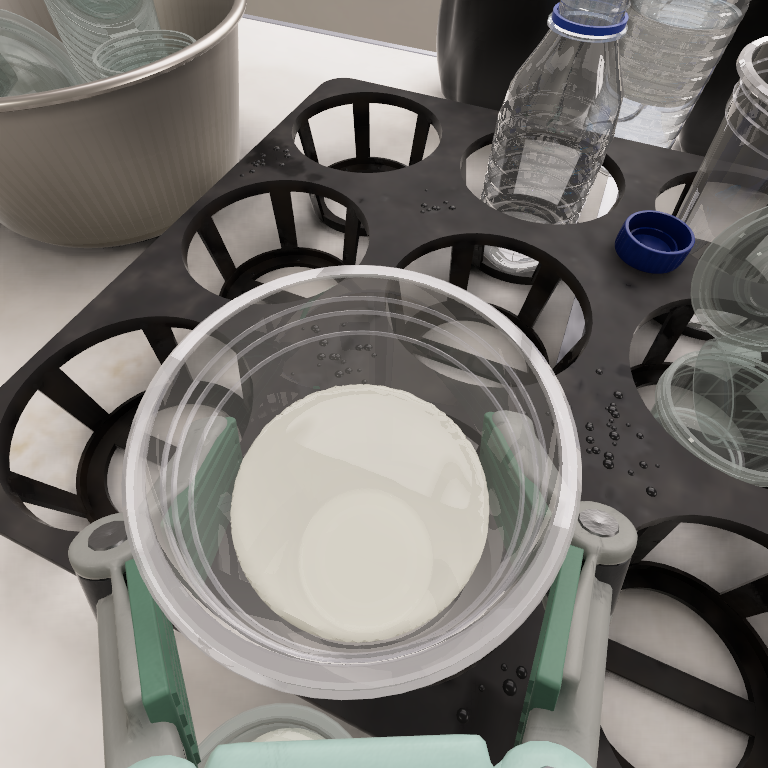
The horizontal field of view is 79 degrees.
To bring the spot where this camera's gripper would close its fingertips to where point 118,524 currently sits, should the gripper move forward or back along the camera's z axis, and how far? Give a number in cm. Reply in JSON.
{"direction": "back", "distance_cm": 4.0}

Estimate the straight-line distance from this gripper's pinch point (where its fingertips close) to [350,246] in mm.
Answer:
159

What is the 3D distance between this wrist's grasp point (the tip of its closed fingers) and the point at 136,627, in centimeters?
7.0

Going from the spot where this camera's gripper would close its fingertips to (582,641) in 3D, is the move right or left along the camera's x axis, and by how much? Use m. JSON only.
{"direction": "right", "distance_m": 0.038}

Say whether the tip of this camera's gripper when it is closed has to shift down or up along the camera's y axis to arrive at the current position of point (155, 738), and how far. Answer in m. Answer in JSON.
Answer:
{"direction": "down", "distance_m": 0.028}

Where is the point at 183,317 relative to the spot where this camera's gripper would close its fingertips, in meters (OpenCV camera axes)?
(-0.077, -0.051, 0.059)

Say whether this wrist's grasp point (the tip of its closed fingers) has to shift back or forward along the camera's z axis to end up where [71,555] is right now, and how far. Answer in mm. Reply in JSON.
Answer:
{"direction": "back", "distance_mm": 46}

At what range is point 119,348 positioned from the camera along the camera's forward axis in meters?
0.243

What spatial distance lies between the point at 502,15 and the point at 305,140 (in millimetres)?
148

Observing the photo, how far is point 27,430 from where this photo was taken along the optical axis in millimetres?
217

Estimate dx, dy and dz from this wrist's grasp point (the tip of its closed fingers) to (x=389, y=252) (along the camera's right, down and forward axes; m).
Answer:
(0.009, -0.085, 0.082)

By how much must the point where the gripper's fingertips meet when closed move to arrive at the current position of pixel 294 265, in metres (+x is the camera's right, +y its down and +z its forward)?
(-0.047, -0.095, 0.143)

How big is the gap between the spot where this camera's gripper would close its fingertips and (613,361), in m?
0.114

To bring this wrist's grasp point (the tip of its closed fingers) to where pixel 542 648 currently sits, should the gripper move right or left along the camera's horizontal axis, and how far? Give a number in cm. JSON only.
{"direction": "right", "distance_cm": 3.1}

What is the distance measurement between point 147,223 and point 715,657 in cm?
34.1

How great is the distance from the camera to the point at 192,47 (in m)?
0.214

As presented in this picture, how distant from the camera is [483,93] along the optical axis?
33.4 cm

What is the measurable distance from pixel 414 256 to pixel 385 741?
197mm

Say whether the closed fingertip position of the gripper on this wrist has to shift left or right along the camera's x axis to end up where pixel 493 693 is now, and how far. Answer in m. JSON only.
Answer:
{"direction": "right", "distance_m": 0.036}

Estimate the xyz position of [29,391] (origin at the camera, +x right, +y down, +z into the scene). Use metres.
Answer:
(-0.136, 0.003, 0.178)
